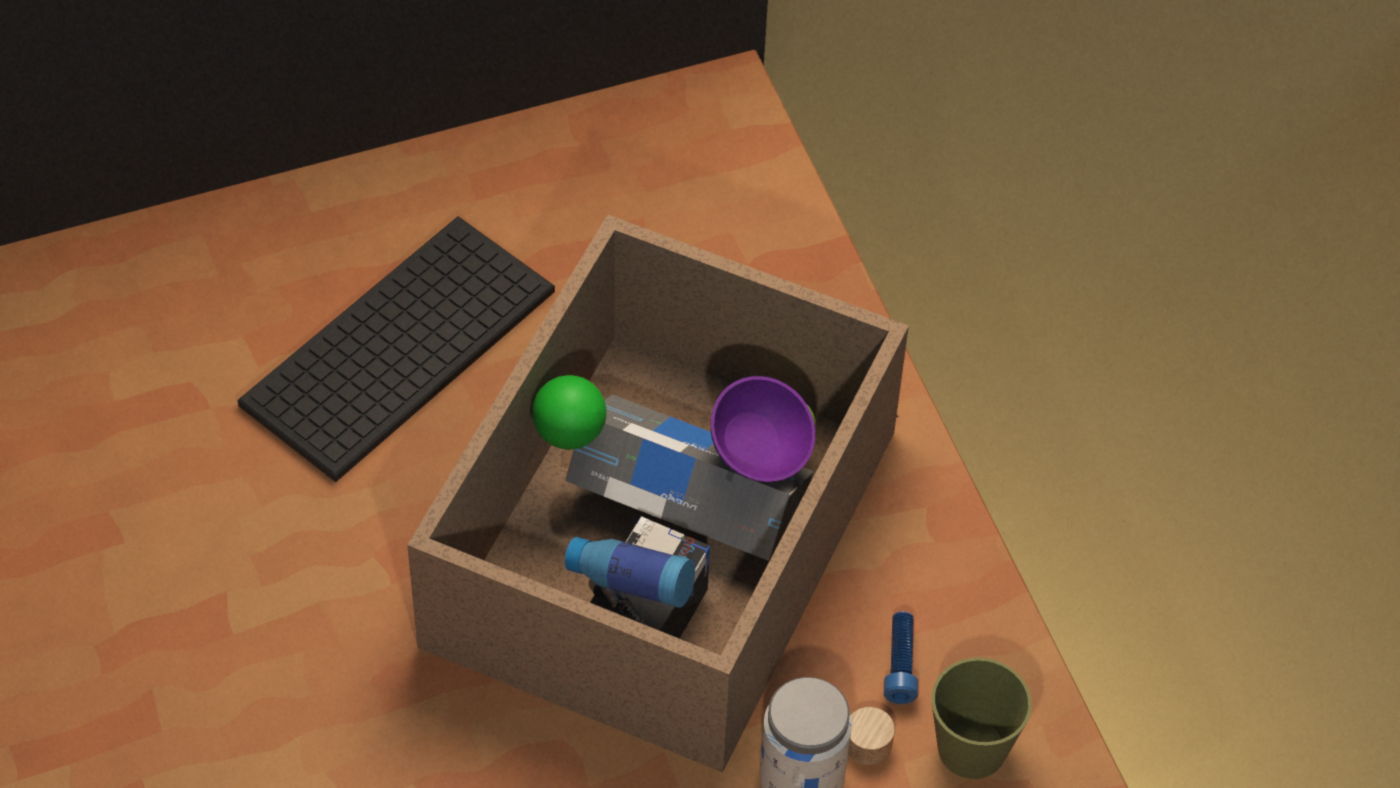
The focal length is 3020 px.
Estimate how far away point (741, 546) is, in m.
2.72
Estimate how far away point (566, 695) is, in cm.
265.6
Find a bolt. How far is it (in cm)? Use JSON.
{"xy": [901, 662], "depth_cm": 268.4}
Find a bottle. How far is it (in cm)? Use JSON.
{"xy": [633, 569], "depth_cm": 258.0}
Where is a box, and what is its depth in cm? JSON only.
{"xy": [684, 479], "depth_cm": 272.0}
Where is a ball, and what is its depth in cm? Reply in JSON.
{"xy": [569, 412], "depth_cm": 267.2}
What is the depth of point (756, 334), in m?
2.81
